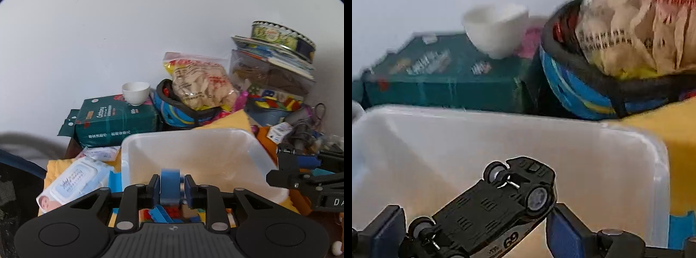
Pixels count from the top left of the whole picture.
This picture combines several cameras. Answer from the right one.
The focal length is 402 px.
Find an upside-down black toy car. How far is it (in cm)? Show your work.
Location: (481, 221)
Opposite edges: (460, 194), (505, 254)
Size in the image = √((505 - 460)² + (254 - 194)²) = 75 px
Real size ≈ 2.5 cm
Depth = focal length · real size / size in the image = 402 · 2.5 / 75 = 13.4 cm
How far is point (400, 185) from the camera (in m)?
0.373
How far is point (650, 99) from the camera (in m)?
0.432
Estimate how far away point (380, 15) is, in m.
0.674
